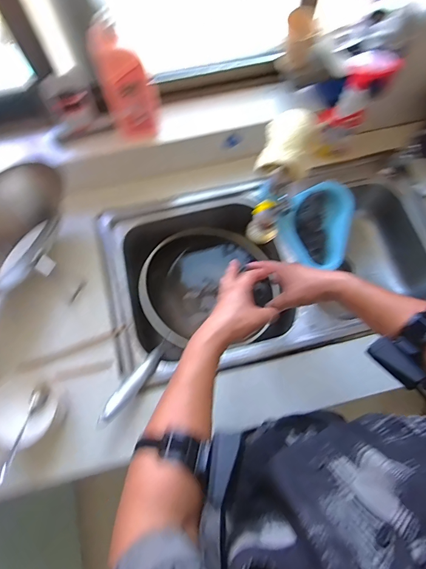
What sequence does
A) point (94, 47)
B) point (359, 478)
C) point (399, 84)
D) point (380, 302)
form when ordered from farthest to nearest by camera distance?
point (399, 84) → point (94, 47) → point (380, 302) → point (359, 478)

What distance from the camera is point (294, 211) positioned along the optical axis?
82.3 cm

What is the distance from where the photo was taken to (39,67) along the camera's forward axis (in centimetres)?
66.1

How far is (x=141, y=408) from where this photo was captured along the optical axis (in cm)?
73.5

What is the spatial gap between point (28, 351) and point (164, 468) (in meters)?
0.51

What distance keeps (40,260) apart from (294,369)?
539 millimetres

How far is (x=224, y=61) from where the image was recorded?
72.5cm

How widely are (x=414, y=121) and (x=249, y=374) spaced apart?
2.490 ft

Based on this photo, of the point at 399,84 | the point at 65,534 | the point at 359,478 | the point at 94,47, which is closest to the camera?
the point at 359,478

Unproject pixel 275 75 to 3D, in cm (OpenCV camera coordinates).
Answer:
(13.4, -45.0, 76.0)

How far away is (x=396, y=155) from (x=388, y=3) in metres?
0.31

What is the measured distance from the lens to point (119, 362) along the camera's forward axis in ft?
2.45

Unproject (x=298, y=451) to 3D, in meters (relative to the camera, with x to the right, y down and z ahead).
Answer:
(0.094, 0.183, 0.407)

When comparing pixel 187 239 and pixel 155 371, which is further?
pixel 187 239

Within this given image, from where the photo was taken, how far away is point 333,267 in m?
0.84

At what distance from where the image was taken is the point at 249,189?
85.5 cm

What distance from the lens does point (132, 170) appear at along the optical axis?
84.6cm

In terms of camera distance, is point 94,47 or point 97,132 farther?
point 97,132

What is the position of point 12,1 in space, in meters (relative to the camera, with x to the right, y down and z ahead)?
(-0.319, -0.450, 0.559)

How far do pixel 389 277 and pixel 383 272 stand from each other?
0.02 m

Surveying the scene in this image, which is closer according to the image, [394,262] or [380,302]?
[380,302]

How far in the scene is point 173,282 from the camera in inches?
36.23

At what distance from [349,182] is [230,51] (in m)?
0.43
